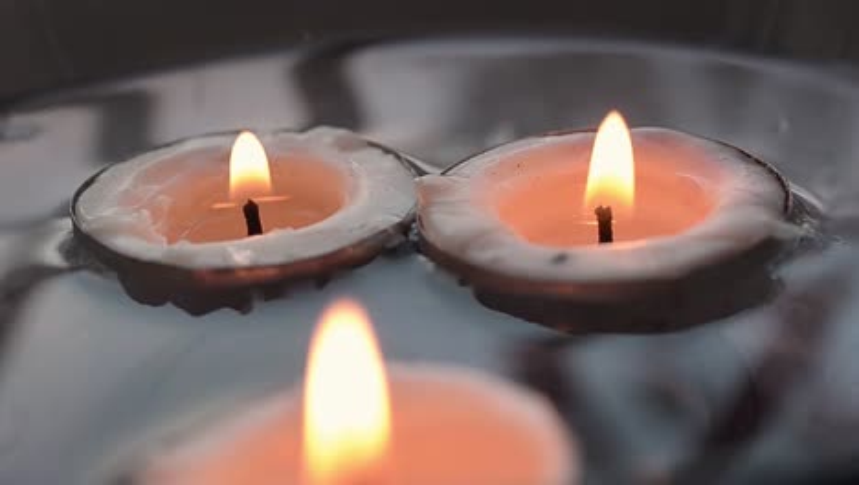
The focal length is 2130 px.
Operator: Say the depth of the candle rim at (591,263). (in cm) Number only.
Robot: 21.1
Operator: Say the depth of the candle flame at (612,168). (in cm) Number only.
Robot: 22.2
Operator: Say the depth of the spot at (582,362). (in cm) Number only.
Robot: 20.5
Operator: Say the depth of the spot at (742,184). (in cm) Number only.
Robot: 22.3
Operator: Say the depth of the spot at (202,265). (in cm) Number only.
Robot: 21.9
